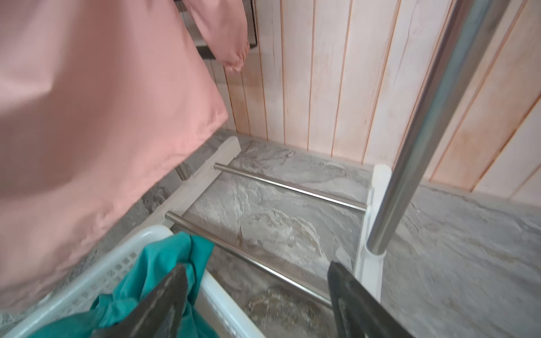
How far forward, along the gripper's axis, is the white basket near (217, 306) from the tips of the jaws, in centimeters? Still 5.4 cm.
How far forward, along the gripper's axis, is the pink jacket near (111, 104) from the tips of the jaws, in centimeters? Still 17.1 cm.
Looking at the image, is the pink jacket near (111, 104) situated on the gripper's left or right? Easy: left.
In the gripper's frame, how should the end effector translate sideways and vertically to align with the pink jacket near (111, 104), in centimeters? Aligning the claw with the pink jacket near (111, 104) in the gripper's frame takes 18.1 cm to the left and 4.8 cm up.
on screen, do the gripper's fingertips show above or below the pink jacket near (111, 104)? In the picture, the gripper's fingertips are below the pink jacket near (111, 104).
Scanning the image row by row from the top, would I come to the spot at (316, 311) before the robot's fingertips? No.
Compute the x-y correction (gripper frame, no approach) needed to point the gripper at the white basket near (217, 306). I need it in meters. You'd move 0.046 m to the left and 0.126 m down.
